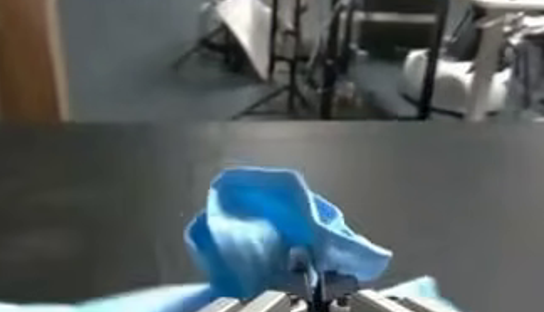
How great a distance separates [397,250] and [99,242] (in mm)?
227

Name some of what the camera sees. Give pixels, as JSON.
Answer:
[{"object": "lifted blue cloth", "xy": [267, 230]}]

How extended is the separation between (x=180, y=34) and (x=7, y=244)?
386.4 centimetres

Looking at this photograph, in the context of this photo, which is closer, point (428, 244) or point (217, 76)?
point (428, 244)

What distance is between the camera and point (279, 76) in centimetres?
337.9

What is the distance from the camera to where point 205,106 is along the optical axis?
2.87m

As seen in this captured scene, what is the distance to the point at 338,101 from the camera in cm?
295.9

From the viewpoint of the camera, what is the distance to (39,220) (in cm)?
43.8

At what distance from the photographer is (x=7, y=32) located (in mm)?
1072

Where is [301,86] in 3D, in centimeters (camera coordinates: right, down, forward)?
(14.7, -34.3, 272.7)

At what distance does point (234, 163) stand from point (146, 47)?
11.136 feet

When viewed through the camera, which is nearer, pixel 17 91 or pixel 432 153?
pixel 432 153

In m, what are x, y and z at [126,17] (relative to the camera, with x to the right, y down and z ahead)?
(-1.171, -1.118, 4.493)

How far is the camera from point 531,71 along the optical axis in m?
3.34

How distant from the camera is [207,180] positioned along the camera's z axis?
510 millimetres

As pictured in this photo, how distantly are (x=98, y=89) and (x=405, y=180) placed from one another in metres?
2.71

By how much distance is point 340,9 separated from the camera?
216.1 centimetres

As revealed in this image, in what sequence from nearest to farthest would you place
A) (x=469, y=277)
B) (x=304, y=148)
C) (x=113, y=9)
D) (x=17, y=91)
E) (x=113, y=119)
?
(x=469, y=277) < (x=304, y=148) < (x=17, y=91) < (x=113, y=119) < (x=113, y=9)
